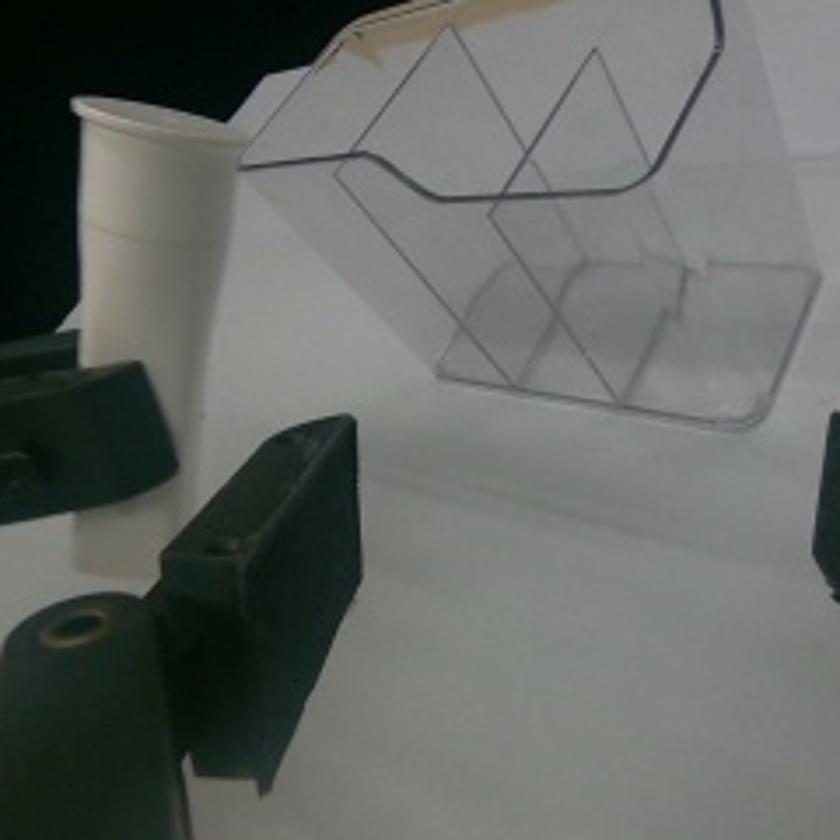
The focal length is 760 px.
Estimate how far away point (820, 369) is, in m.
0.202
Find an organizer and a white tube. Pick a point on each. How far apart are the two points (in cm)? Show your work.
Organizer: pixel (516, 152), depth ≈ 23.2 cm
White tube: pixel (155, 180), depth ≈ 11.9 cm
Difference across the image ≈ 7.1 cm
Depth difference = 23.2 - 11.9 = 11.3 cm
Total distance = √(difference across the image² + depth difference²) = √(7.1² + 11.3²) = 13.3 cm
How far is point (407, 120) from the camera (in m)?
0.207
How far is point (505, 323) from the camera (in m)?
0.210
